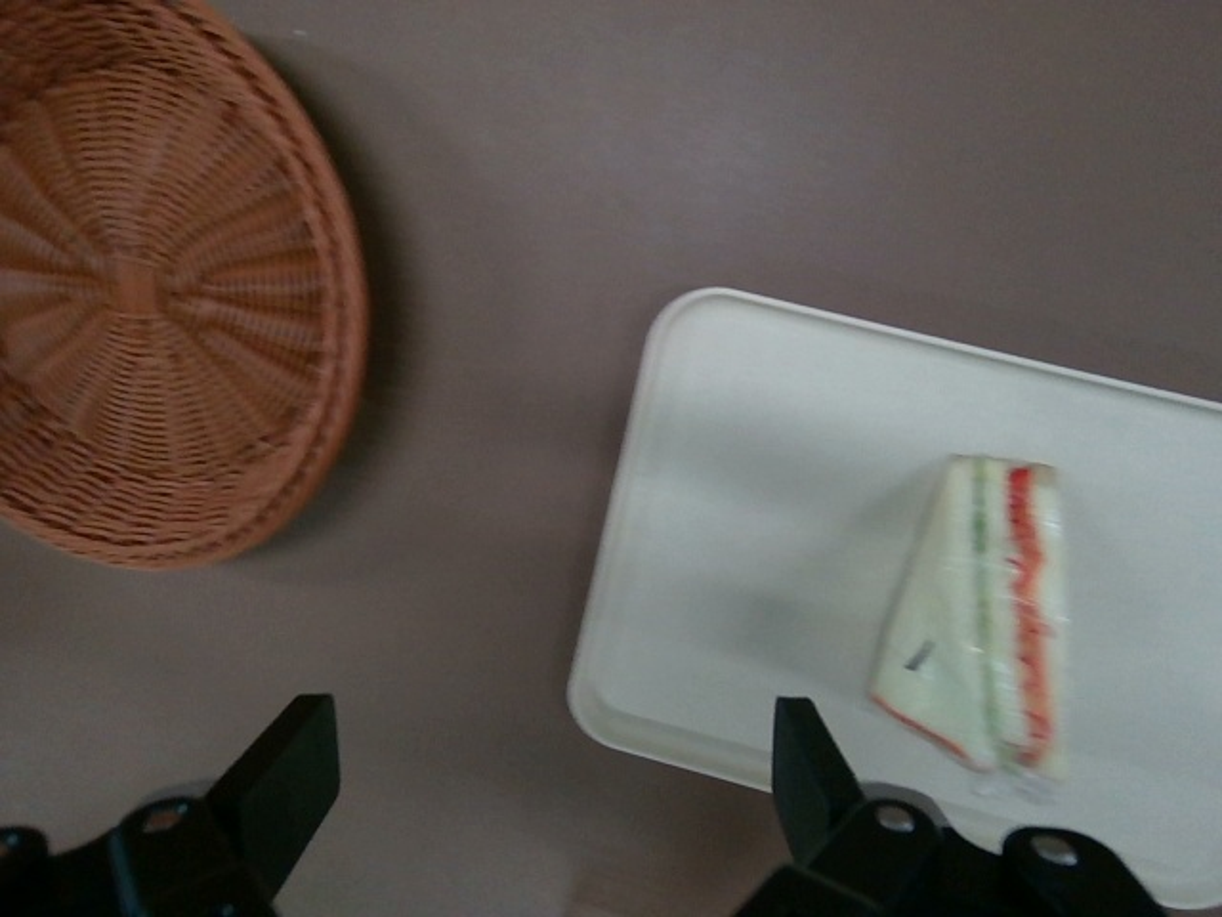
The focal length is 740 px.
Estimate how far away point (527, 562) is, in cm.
42.1
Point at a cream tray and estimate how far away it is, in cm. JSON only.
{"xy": [762, 516], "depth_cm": 39.1}
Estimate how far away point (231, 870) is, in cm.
8.7
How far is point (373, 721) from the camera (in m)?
0.466
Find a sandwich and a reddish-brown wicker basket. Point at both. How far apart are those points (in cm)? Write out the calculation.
Sandwich: pixel (978, 610), depth ≈ 36.3 cm
Reddish-brown wicker basket: pixel (142, 287), depth ≈ 40.0 cm
Gap across the image ≈ 46.8 cm
Depth gap = 40.0 − 36.3 = 3.7 cm
Straight-line distance = √(gap across the image² + depth gap²) = √(46.8² + 3.7²) = 46.9 cm
